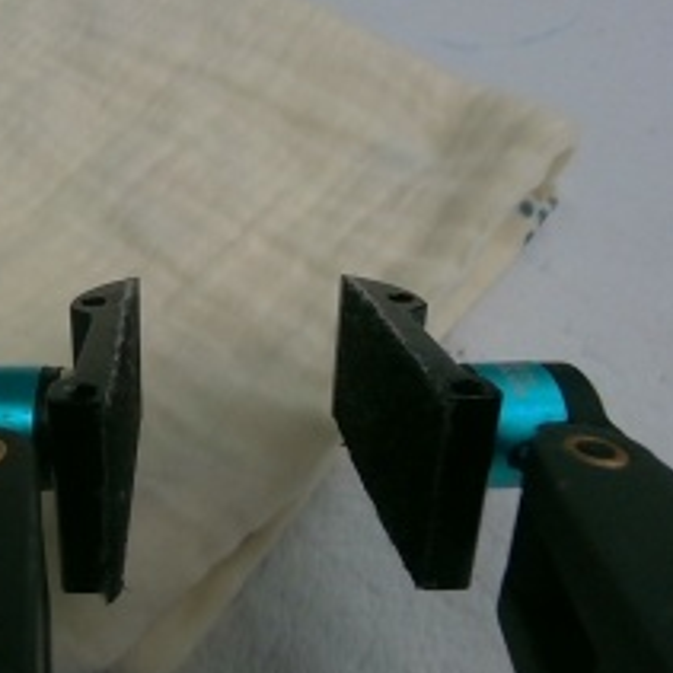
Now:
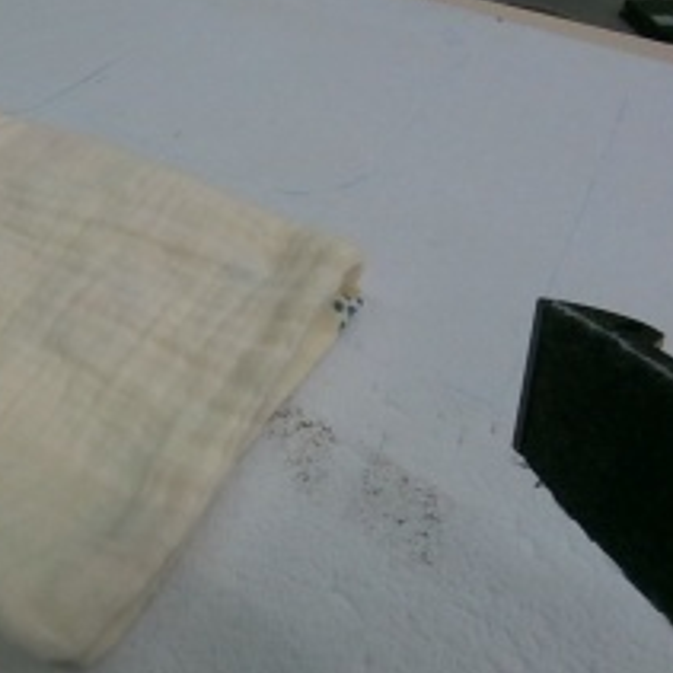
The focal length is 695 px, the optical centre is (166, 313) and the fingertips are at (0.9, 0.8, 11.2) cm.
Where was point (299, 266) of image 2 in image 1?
[480, 148]
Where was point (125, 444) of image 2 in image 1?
[205, 369]
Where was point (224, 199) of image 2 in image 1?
[373, 47]
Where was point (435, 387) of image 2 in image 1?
[658, 338]
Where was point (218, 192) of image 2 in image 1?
[367, 37]
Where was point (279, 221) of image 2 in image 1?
[450, 83]
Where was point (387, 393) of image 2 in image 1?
[586, 340]
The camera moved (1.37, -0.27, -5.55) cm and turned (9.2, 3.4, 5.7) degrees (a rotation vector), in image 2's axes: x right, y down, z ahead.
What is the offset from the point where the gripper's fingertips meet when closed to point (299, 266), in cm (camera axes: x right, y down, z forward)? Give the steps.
In image 1: (480, 148)
Lens distortion: small
Without the rotation = (480, 148) rotated by (-9.2, -3.4, -5.7) degrees = (412, 238)
Shift in x = 412 - 299 = 113 px
Pixels from centre = 412 - 166 = 246 px
Depth = (focal length * move right - pixels from centre * move ahead) / shift = (695 * 1.37 - 246 * (-5.55)) / 113 = (952.15 - (-1365.3)) / 113 = 2317.45 / 113 = 20.5 cm
Right of the camera = (x - centre x) * depth / focal length = (299 - 166) * 20.5 / 695 = 3.9 cm
Down from the camera = (y - centre y) * depth / focal length = (266 - 313) * 20.5 / 695 = -1.4 cm
From the fingertips = (right, down, depth) - fingertips = (3.9, -1.4, 20.5) - (0.9, 0.8, 11.2) = (3.0, -2.2, 9.3) cm
Between the fingers? no
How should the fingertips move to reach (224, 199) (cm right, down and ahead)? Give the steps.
In image 1: (373, 47)
Lens distortion: small
Without the rotation = (373, 47) rotated by (-9.2, -3.4, -5.7) degrees = (300, 155)
Shift in x = 300 - 224 = 76 px
Pixels from centre = 300 - 166 = 134 px
Depth = (focal length * move right - pixels from centre * move ahead) / shift = (695 * 1.37 - 134 * (-5.55)) / 76 = (952.15 - (-743.7)) / 76 = 1695.85 / 76 = 22.3 cm
Right of the camera = (x - centre x) * depth / focal length = (224 - 166) * 22.3 / 695 = 1.9 cm
Down from the camera = (y - centre y) * depth / focal length = (199 - 313) * 22.3 / 695 = -3.7 cm
From the fingertips = (right, down, depth) - fingertips = (1.9, -3.7, 22.3) - (0.9, 0.8, 11.2) = (1.0, -4.5, 11.1) cm
Between the fingers? no
